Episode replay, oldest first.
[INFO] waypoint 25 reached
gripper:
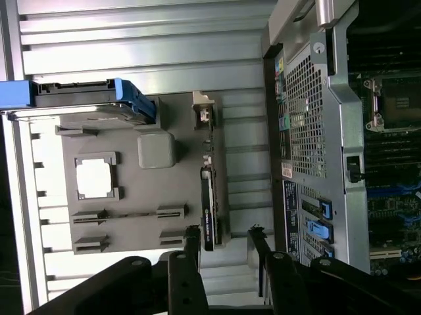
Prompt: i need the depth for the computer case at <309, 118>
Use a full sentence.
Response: The distance from the camera to the computer case at <309, 118> is 24.2 cm.

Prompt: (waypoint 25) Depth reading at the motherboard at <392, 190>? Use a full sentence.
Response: Seen from the camera, the motherboard at <392, 190> lies at a depth of 34.1 cm.

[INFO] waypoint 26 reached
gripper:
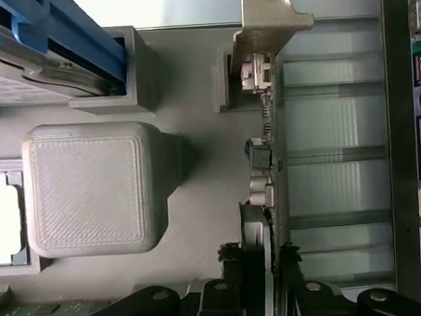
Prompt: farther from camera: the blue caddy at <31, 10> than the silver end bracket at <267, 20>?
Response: No.

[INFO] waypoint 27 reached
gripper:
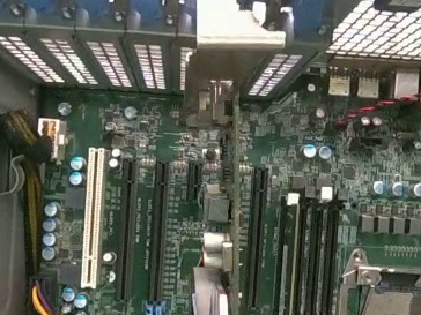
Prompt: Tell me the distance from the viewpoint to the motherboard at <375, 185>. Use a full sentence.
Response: The z-distance from the camera to the motherboard at <375, 185> is 28.8 cm.

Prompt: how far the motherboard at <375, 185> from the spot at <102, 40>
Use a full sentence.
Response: The estimated distance from the spot at <102, 40> to the motherboard at <375, 185> is 18.8 cm.

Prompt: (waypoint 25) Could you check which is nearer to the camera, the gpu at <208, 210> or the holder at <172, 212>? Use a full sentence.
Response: Comparing the gpu at <208, 210> and the holder at <172, 212>, the smaller distance from the camera belongs to the gpu.

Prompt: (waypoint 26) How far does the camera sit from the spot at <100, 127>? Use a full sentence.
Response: The distance between the lens and the spot at <100, 127> is 7.4 cm.

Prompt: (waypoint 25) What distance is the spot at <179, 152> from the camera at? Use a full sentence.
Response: The spot at <179, 152> lies at roughly 34.4 cm from the camera.

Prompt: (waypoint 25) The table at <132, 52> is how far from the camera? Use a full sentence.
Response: From where the picture was taken, the table at <132, 52> is about 34.6 cm away.

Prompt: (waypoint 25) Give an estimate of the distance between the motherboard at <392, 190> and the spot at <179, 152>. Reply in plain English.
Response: Straight-line distance, the motherboard at <392, 190> to the spot at <179, 152>: 28.7 cm.

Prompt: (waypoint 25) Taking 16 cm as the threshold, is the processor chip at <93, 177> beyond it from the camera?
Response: Yes.

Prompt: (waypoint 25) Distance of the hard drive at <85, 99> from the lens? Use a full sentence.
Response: As far as I can tell, the hard drive at <85, 99> is 19.5 cm from the camera.

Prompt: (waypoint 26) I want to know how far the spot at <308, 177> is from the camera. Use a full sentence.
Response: The picture puts the spot at <308, 177> at a depth of 21.8 cm.

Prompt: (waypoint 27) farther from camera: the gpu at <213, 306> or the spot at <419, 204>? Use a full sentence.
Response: Depth comparison of the gpu at <213, 306> and the spot at <419, 204>: the farther is the spot at <419, 204>.

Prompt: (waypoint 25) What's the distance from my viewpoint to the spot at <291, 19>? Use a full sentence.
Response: Along the camera's viewing axis, the spot at <291, 19> is 24.4 cm out.

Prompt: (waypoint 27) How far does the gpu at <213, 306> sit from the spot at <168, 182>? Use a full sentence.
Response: The distance of the spot at <168, 182> from the gpu at <213, 306> is about 14.8 cm.

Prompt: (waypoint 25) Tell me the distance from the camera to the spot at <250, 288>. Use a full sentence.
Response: The camera's distance to the spot at <250, 288> comes out to 35.9 cm.

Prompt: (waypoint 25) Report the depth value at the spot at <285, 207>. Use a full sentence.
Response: The picture puts the spot at <285, 207> at a depth of 34.1 cm.

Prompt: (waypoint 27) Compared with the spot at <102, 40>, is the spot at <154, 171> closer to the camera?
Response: No.

